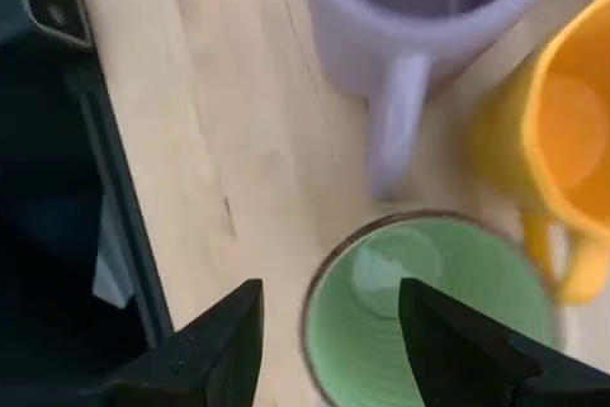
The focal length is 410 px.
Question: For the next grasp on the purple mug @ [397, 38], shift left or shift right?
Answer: Right.

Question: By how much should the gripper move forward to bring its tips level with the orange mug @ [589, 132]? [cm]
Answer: Around 12.1cm.

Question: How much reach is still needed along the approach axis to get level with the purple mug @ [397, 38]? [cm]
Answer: Around 4.6cm.

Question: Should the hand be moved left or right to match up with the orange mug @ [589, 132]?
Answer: Right.

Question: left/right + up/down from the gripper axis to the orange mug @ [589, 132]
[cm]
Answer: Right: 14.1cm; up: 2.5cm.

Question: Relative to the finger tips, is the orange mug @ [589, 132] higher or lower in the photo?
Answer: Higher.

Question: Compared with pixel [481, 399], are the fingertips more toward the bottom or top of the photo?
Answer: Top.

